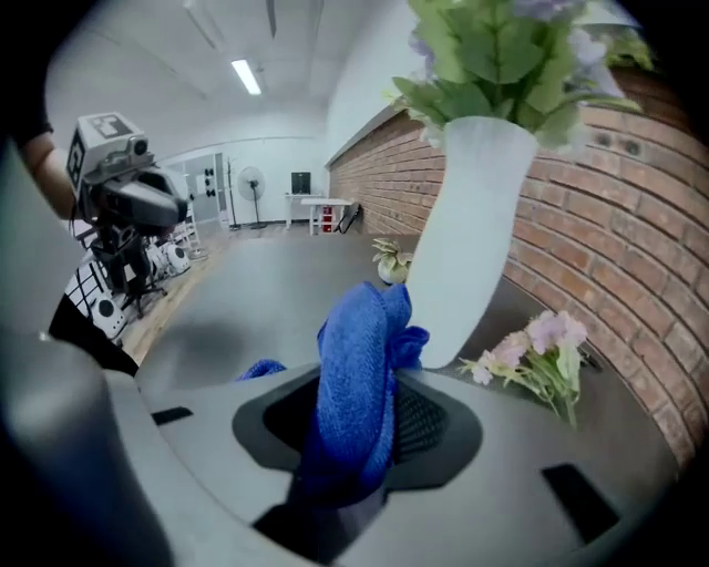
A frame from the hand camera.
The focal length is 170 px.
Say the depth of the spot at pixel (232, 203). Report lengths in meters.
3.030
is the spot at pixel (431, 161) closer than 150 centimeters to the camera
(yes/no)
yes
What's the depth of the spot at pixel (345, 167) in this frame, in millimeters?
2129
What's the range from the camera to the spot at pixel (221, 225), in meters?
3.244
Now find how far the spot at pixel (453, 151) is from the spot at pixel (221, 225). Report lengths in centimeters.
480.3
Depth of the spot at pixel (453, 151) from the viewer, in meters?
0.100
